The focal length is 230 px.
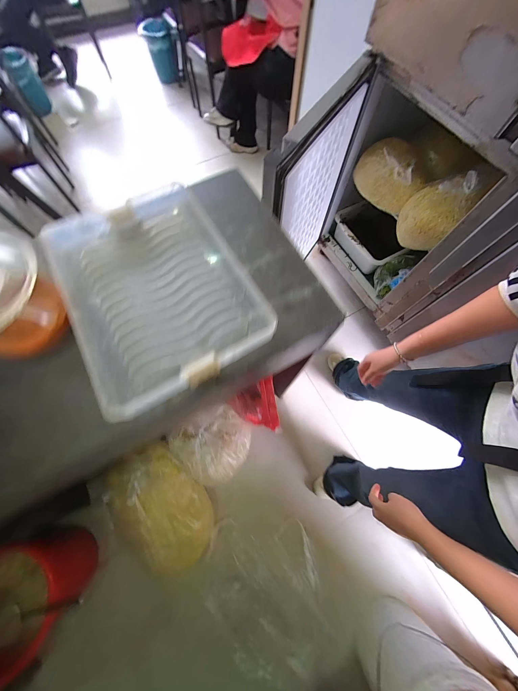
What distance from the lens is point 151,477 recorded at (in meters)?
0.798

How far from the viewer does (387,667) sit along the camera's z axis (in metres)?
0.634

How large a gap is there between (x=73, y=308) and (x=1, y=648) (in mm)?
1072

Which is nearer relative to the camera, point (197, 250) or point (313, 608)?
point (197, 250)

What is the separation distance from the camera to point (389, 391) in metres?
0.705

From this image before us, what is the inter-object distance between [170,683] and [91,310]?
1413mm

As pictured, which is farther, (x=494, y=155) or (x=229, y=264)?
(x=494, y=155)

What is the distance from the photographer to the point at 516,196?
52.6 cm

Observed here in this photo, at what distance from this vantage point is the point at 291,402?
115.7cm

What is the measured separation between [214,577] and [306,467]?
0.516 metres

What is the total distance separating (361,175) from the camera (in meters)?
0.923

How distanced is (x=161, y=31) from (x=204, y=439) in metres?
2.635

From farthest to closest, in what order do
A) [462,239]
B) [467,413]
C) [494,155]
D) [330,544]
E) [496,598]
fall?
[330,544] > [462,239] > [494,155] > [467,413] > [496,598]

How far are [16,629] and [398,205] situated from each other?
1830 millimetres

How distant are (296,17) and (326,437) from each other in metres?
2.077

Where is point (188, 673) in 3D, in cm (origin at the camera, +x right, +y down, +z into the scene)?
(-26.5, 124.0, 88.6)

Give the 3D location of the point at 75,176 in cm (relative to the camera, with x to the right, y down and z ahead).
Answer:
(-147.0, -135.8, 188.2)

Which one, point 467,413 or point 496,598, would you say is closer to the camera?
point 496,598

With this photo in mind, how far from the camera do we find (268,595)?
33.27 inches

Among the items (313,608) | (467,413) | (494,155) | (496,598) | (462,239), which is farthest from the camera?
(313,608)

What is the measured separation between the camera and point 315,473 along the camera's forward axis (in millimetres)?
1036

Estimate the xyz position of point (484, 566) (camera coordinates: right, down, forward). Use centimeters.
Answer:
(31.1, 30.4, 32.4)

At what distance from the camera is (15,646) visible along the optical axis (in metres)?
0.673
